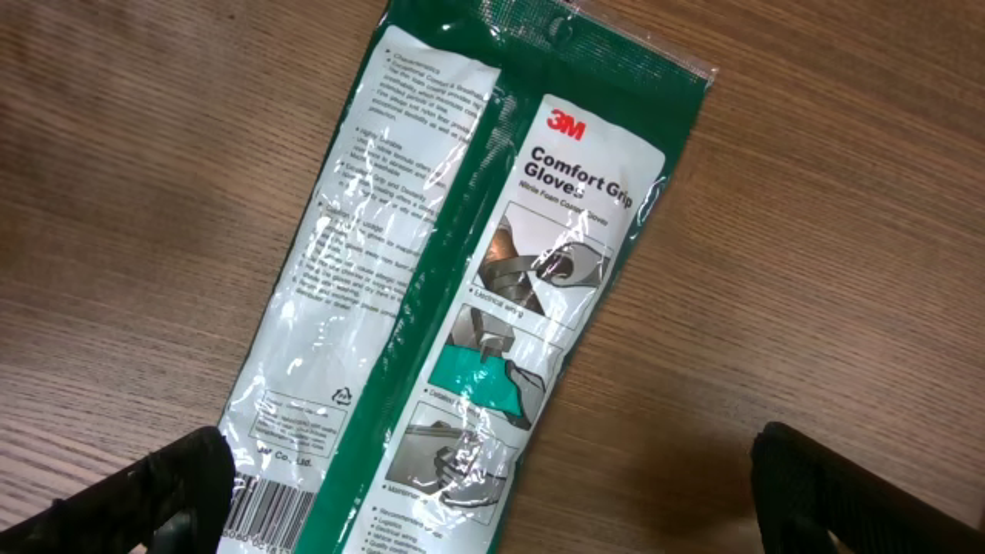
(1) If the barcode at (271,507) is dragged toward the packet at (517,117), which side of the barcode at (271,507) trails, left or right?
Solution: Left
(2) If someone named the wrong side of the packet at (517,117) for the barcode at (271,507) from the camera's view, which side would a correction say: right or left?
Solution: Left
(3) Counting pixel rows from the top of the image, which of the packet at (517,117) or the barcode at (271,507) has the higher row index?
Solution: The barcode
